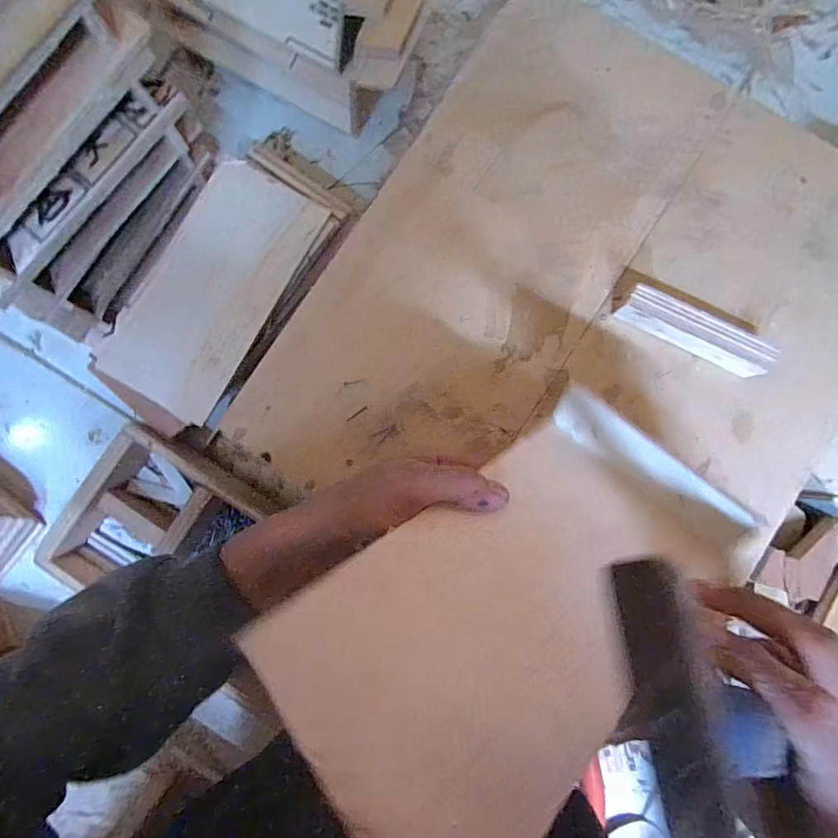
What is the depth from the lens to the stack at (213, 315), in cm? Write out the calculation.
Edges: (281, 182), (133, 412)
True size across the view ≈ 27.4 cm
Apparent size = √((281 - 133)² + (412 - 182)²) = 274 px
Focal length ≈ 480 px
Depth = focal length × true size / apparent size = 480 × 27.4 / 274 = 48.0 cm
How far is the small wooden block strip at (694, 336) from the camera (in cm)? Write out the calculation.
Edges: (627, 300), (770, 367)
True size across the view ≈ 12.8 cm
Apparent size = √((770 - 627)² + (367 - 300)²) = 158 px
Depth = focal length × true size / apparent size = 480 × 12.8 / 158 = 38.9 cm
